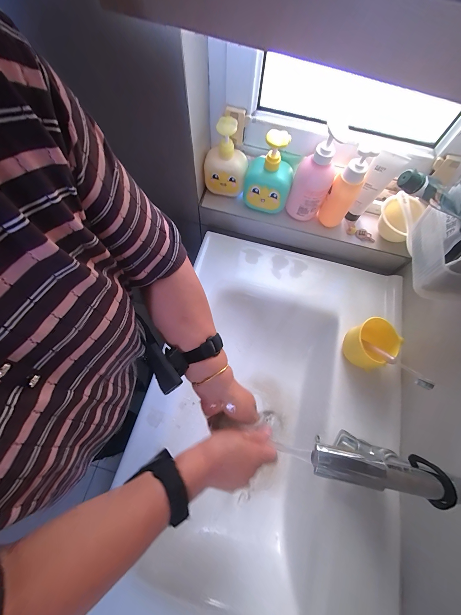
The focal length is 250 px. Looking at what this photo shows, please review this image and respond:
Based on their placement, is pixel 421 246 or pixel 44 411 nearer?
pixel 44 411

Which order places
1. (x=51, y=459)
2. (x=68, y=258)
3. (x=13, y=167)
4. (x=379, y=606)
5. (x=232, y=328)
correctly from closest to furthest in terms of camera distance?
1. (x=13, y=167)
2. (x=68, y=258)
3. (x=51, y=459)
4. (x=379, y=606)
5. (x=232, y=328)

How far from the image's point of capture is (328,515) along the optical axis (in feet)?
1.54

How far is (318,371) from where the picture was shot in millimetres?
583

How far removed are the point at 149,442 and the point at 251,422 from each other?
213 millimetres

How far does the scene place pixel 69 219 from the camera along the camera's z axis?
0.646 feet

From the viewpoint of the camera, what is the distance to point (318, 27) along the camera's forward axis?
0.32 meters

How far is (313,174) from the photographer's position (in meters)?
0.49

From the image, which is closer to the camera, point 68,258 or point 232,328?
point 68,258

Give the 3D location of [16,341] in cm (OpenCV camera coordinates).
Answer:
(-15.8, 2.5, 18.5)

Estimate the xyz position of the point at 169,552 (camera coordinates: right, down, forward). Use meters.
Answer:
(-0.108, 0.433, 0.443)

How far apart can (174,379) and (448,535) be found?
49.5 centimetres

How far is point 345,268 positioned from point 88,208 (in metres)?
0.58

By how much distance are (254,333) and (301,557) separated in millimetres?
430

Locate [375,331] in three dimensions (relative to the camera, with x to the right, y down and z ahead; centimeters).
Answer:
(29.2, 4.9, 50.4)

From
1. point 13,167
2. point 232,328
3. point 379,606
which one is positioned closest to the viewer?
point 13,167

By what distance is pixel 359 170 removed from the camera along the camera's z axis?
1.592 ft

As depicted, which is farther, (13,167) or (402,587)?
(402,587)

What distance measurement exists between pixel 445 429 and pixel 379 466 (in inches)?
10.82

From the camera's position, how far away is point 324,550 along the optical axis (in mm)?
442

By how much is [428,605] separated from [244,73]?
2.879 feet

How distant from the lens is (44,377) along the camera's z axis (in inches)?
8.29

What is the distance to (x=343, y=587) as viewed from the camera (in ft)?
1.33
